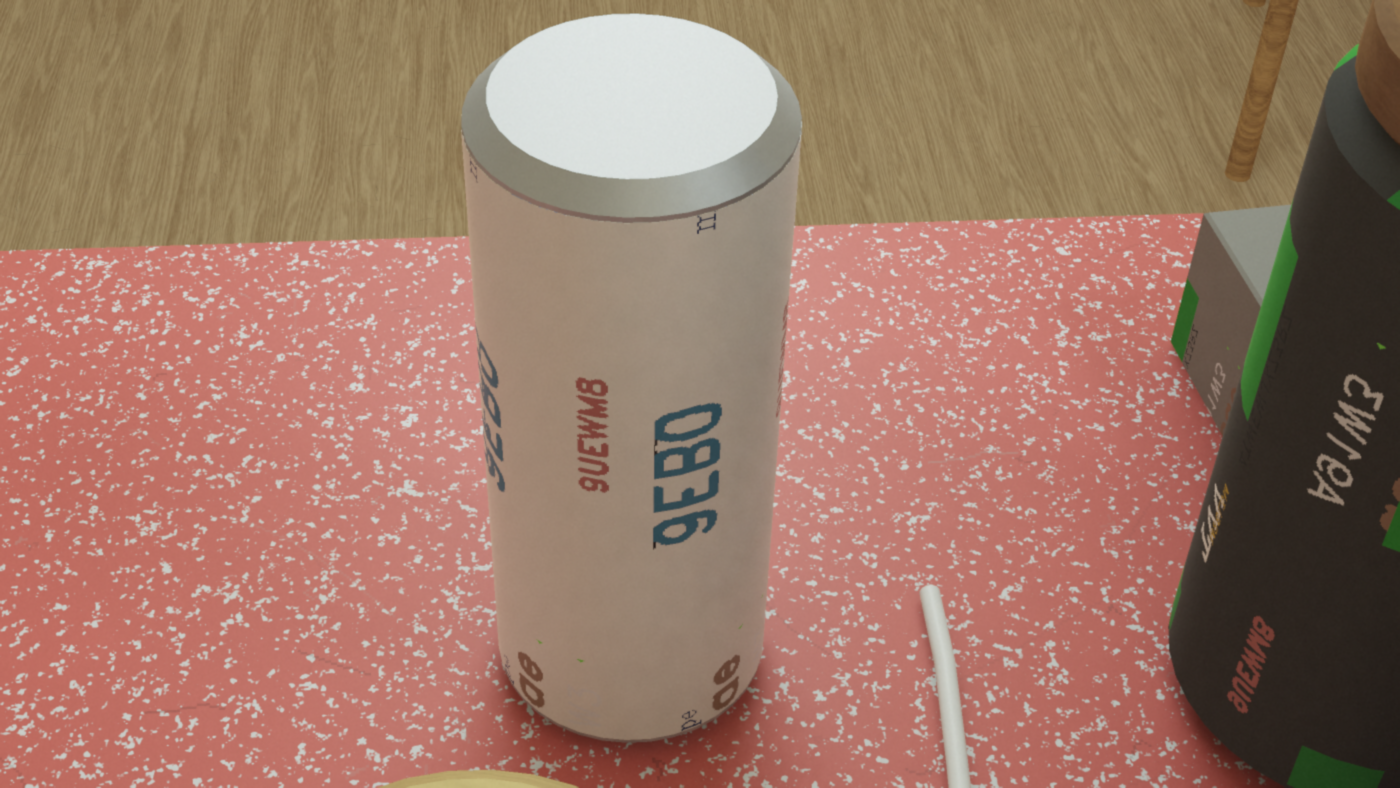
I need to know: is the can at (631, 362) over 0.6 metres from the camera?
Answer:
No
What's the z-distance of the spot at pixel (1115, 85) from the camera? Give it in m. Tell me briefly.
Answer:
2.23 metres from the camera.
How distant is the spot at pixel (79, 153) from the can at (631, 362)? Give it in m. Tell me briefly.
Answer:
Approximately 1.92 metres.
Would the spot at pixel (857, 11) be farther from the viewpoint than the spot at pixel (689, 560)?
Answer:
Yes
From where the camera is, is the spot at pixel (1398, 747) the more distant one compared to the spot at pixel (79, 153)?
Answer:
No
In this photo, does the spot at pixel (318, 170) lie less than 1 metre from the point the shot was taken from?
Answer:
No
